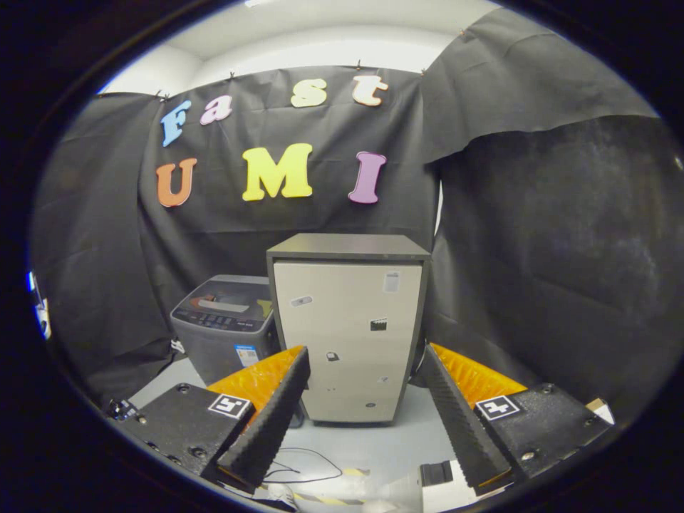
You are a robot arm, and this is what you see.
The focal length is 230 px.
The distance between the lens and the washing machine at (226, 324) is 11.7 inches.
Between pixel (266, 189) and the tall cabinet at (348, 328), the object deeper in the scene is pixel (266, 189).
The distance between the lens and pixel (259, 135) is 20.4 inches.
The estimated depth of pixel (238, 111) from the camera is 19.4 inches.
